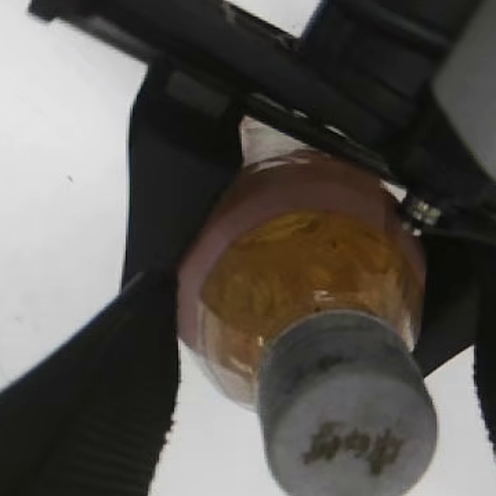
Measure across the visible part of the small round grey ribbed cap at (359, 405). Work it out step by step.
Physical size ≈ 2.6 cm
Endpoints: (266, 442), (423, 381)
Apparent size = √((423 − 266)² + (442 − 381)²) = 168 px
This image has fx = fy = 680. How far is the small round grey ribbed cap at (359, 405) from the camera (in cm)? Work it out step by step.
Depth = focal length × physical size / apparent size = 680 × 2.6 / 168 = 10.5 cm
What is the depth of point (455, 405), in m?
0.383
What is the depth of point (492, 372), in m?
0.111
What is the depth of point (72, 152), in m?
0.300
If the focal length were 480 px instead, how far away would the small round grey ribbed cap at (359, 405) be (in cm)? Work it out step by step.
Depth = focal length × physical size / apparent size = 480 × 2.6 / 168 = 7.4 cm
